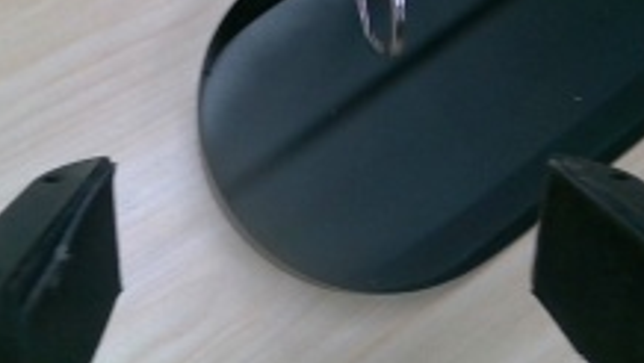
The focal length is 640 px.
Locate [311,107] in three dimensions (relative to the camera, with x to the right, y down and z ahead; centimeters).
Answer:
(-0.5, -3.4, 29.4)

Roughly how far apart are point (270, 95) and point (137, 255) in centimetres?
9.2

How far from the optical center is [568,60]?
0.321 meters

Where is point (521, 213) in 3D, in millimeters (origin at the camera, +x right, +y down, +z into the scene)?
(90, 14, 302)

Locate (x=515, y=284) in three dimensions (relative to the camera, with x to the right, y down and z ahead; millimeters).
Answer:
(85, 46, 295)

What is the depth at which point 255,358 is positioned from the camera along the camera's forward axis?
269 mm

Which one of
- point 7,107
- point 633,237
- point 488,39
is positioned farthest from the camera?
point 488,39

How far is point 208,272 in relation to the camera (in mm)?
272

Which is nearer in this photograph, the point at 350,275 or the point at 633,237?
the point at 633,237

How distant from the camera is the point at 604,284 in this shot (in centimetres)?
8.8

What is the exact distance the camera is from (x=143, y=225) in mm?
272

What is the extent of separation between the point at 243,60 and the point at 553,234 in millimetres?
215

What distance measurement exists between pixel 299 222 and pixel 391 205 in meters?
0.043

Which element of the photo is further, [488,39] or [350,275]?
[488,39]

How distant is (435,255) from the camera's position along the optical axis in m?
0.293

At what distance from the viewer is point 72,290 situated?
0.260 ft

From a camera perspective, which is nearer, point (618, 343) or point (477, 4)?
point (618, 343)

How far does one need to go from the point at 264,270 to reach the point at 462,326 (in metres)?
0.090

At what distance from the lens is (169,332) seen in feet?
0.869

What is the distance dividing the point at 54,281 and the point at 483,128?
259 mm

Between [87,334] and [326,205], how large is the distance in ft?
0.672

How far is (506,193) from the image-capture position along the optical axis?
30.4 cm

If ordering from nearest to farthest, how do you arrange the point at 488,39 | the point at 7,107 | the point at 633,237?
1. the point at 633,237
2. the point at 7,107
3. the point at 488,39
